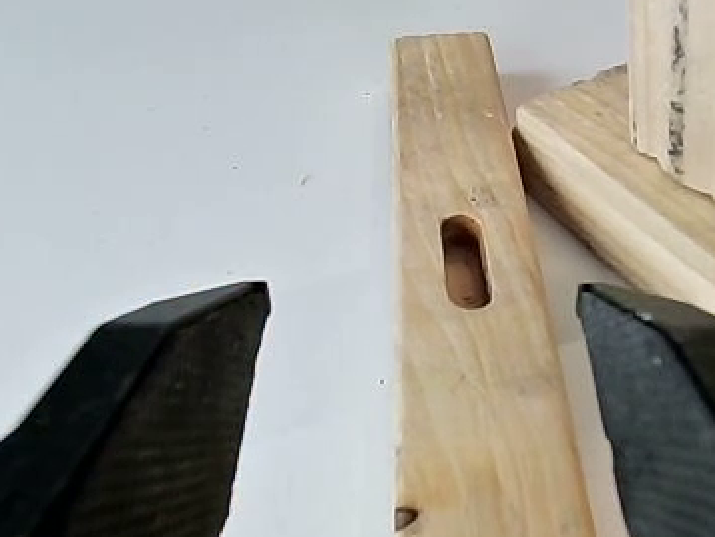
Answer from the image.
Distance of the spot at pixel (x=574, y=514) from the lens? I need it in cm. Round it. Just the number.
10

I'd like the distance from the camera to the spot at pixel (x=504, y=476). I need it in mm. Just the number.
104

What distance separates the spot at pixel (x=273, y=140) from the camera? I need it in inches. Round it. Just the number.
8

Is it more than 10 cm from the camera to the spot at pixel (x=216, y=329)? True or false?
False.

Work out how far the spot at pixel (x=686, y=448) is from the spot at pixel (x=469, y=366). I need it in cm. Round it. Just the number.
6

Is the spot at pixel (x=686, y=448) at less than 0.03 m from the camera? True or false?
False.

